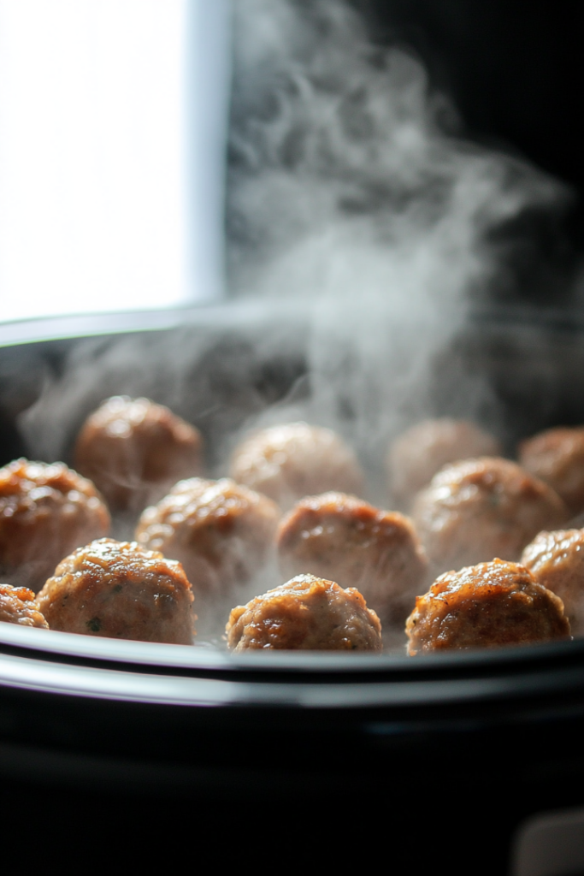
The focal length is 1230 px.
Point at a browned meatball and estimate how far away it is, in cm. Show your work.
Location: (486, 611)
Endpoints: (407, 619), (561, 602)
Size in the image = sqrt((561 - 407)^2 + (619 - 602)^2) = 155 px
True size ≈ 3.9 cm
Distance from the camera = focal length * true size / size in the image = 1230 * 3.9 / 155 = 30.9 cm
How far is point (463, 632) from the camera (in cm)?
30.7
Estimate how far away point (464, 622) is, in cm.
30.8
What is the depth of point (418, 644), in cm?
31.6
